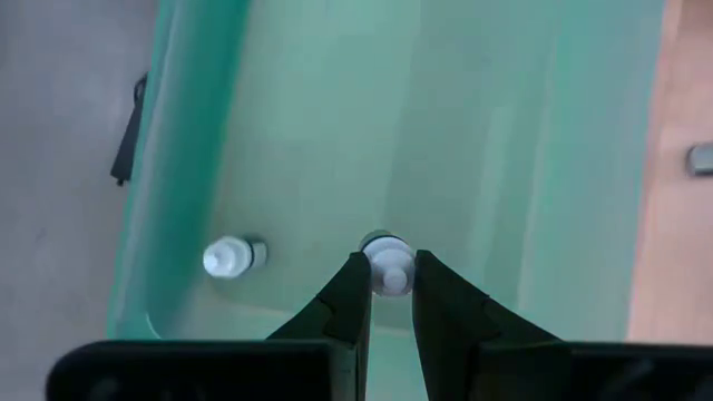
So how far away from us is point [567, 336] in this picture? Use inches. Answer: 7.4
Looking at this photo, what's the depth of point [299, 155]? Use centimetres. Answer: 19.2
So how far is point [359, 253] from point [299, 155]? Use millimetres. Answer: 101
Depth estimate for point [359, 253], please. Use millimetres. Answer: 104
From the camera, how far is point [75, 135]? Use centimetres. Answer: 19.4
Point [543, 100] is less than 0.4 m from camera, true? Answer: yes
